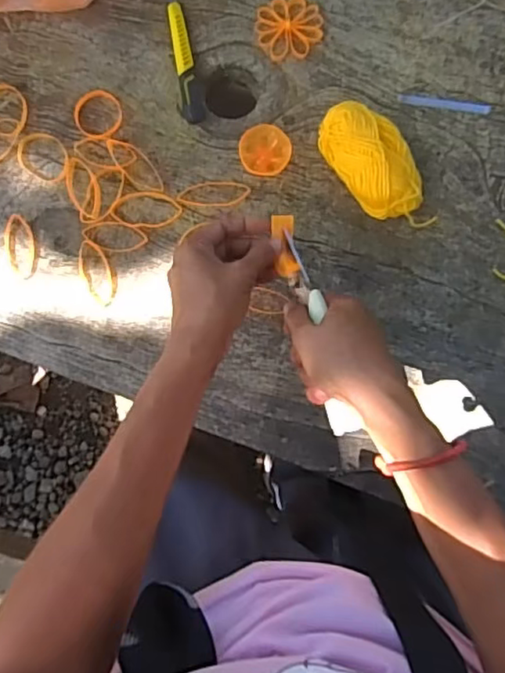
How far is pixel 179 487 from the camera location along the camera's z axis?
0.593 m

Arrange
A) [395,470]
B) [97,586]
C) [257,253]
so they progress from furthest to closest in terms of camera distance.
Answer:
[257,253] → [395,470] → [97,586]

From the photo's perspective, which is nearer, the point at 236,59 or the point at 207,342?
the point at 207,342

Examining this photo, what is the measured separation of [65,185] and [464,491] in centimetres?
42.4

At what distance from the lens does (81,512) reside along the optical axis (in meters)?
0.367

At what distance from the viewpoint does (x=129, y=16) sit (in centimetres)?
54.9

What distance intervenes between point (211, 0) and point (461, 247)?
1.134 ft

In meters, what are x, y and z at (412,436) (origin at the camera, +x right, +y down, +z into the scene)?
(0.095, 0.056, 0.381)

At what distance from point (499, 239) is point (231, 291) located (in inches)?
11.39

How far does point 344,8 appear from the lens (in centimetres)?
55.1

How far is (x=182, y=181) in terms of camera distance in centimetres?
55.7

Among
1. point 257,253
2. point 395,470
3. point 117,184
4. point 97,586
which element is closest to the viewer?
point 97,586

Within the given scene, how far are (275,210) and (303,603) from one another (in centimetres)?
33.0

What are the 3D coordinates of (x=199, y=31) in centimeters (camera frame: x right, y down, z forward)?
(-5.3, -30.7, 54.9)

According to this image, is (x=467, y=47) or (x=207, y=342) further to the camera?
(x=467, y=47)

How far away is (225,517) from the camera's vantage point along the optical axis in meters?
0.511

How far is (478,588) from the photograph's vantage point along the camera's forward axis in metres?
0.369

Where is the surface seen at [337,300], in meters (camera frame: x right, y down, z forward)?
(0.063, -0.031, 0.453)

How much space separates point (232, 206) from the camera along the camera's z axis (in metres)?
0.557

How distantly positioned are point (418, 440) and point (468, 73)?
1.247 ft

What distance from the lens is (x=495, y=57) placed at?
21.94 inches

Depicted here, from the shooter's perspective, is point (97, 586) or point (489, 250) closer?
point (97, 586)
